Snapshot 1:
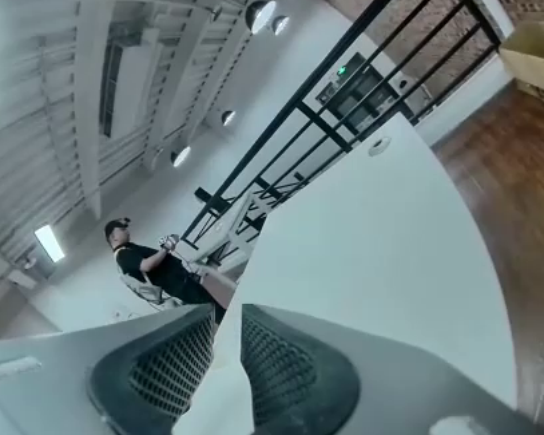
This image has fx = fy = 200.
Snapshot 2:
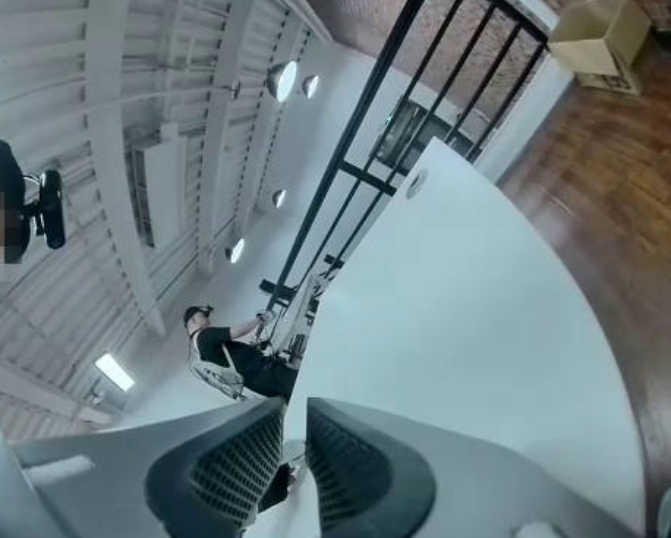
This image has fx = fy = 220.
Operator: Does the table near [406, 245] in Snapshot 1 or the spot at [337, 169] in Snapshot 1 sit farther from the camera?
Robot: the spot at [337, 169] in Snapshot 1
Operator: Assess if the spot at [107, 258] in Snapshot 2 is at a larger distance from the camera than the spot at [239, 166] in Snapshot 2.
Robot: no
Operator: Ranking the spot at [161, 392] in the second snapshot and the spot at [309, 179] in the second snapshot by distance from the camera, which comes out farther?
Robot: the spot at [309, 179] in the second snapshot
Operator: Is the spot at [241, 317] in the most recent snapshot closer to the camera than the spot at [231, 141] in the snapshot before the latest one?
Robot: yes
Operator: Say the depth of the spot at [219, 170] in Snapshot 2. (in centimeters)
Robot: 313.8 cm
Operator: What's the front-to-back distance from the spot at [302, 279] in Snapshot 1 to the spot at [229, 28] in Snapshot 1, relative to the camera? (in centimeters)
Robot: 284.5 cm
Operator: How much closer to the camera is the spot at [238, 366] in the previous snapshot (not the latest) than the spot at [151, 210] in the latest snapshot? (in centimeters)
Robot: 159.3 cm
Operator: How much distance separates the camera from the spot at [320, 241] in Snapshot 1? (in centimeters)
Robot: 43.8 cm
